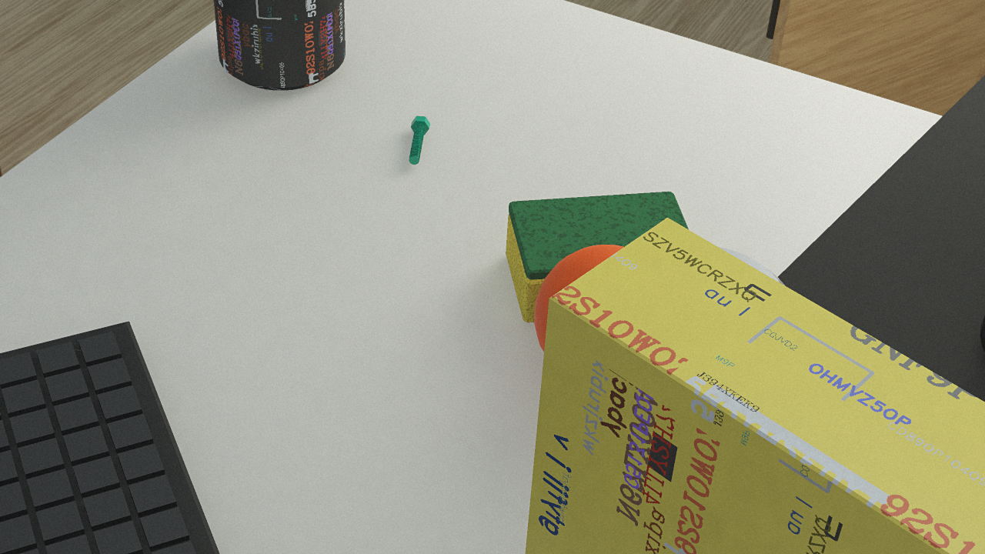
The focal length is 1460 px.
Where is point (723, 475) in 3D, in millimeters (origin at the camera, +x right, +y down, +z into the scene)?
(64, 55, 403)

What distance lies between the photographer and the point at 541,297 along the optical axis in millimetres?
666

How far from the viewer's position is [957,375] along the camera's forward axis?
0.705 meters

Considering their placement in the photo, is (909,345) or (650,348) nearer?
(650,348)

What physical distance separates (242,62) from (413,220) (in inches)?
6.26

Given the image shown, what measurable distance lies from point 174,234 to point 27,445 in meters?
0.167

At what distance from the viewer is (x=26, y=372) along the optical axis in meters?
0.656

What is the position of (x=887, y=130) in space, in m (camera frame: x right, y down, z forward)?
(0.233, -0.087, 0.862)

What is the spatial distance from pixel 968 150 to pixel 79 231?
1.648 ft

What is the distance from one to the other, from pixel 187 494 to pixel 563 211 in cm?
23.8

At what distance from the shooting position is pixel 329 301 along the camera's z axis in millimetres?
726

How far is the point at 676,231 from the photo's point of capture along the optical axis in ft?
1.468

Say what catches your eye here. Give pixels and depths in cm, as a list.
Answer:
- bolt (419, 132): 82.6 cm

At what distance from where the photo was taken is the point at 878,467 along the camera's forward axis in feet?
1.238

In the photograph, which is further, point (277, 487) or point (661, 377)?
point (277, 487)

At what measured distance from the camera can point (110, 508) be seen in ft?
1.963

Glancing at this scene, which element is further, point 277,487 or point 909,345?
point 909,345

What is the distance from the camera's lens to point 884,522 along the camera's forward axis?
36.7cm
